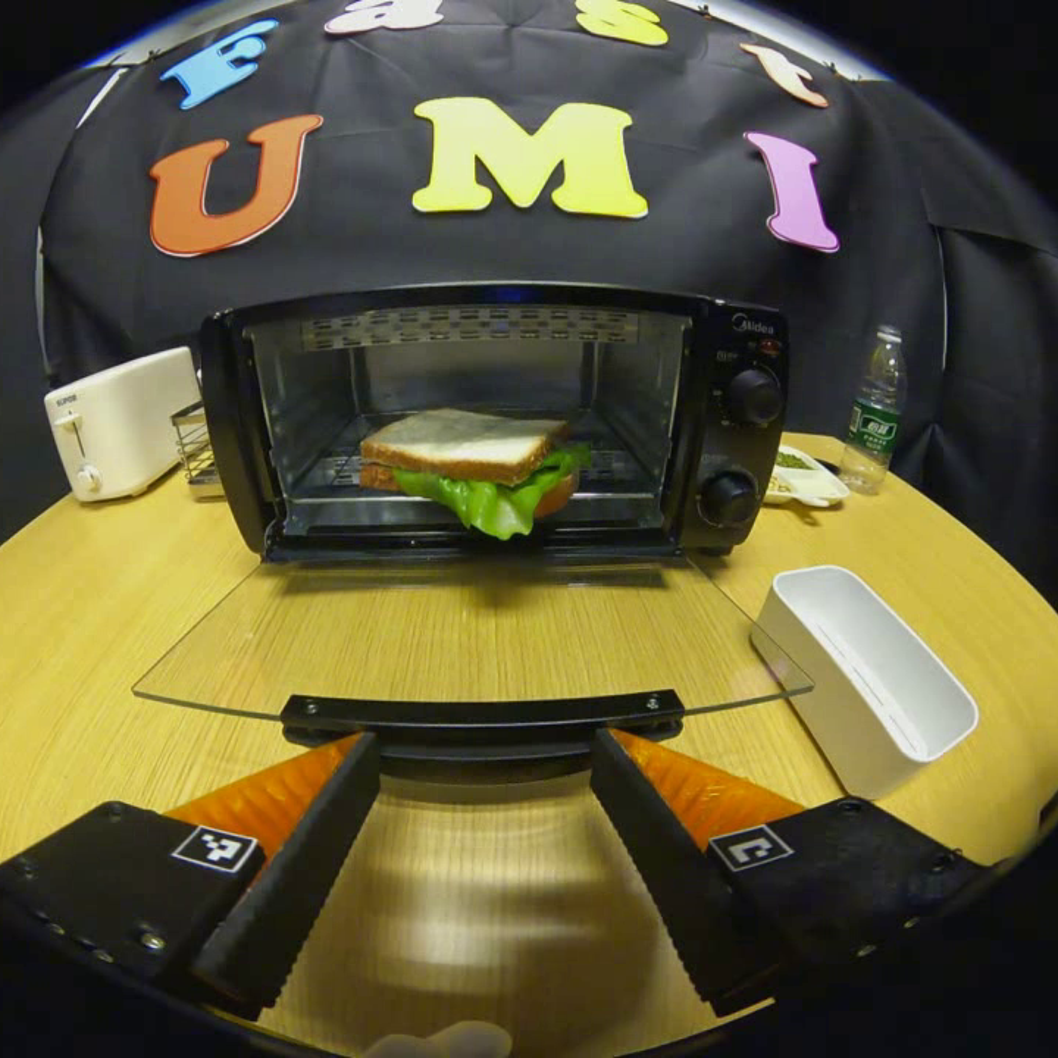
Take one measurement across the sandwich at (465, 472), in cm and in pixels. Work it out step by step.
Physical span ≈ 12.6 cm
Endpoints: (362, 461), (575, 484)
Apparent span = √((575 - 362)² + (484 - 461)²) = 214 px
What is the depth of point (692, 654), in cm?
22.6
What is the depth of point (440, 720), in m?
0.144
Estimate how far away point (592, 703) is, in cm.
14.9
